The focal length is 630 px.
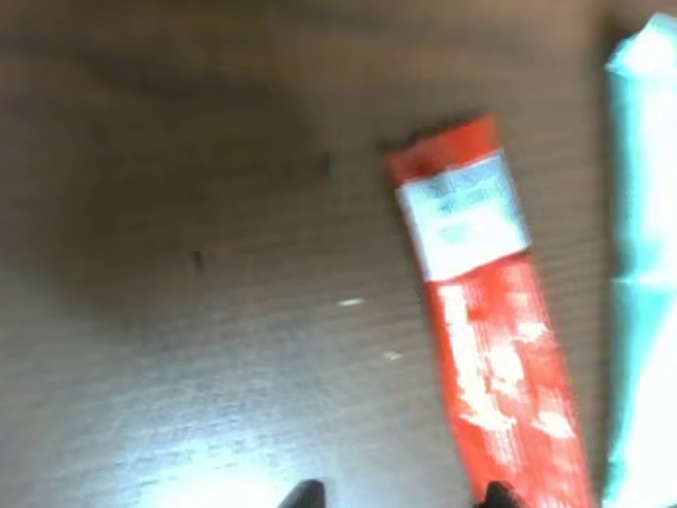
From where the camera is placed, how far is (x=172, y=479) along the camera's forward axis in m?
0.147

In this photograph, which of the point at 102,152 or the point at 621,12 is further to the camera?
the point at 621,12

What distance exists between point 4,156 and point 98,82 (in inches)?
0.94

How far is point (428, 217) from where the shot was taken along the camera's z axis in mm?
140

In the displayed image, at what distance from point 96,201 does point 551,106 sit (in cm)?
11.0

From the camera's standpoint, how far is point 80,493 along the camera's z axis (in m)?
0.143

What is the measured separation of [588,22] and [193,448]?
0.143 m

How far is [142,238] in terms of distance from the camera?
0.142m

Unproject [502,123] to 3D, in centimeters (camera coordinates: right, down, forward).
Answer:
(4.1, -3.2, 15.6)

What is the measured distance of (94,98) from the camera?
13.7cm

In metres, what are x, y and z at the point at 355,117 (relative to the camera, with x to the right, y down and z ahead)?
(0.004, -0.031, 0.149)

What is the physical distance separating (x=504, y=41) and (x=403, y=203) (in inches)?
1.85

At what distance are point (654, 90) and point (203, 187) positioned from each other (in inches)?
4.28

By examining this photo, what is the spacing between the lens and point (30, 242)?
0.137 m

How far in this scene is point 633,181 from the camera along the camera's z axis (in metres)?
0.156

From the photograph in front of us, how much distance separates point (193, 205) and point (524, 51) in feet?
0.289

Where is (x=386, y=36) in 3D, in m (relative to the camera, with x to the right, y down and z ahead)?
(0.011, -0.050, 0.148)

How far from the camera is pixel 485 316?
14.7 cm

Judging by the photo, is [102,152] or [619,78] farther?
[619,78]

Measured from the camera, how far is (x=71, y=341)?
140mm
